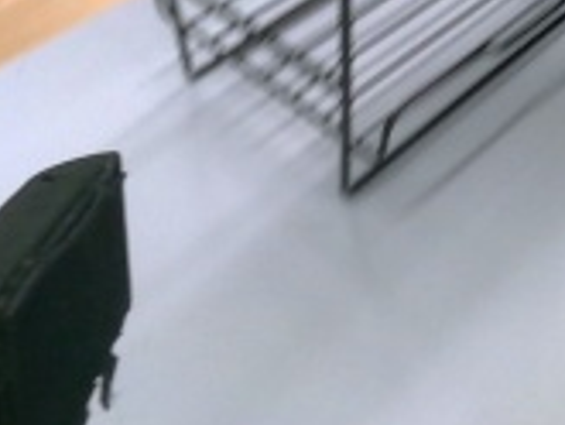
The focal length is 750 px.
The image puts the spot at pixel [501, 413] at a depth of 260 mm.
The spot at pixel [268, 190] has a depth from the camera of 323 mm.
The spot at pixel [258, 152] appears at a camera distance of 336 mm.
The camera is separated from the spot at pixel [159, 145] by 341 mm.
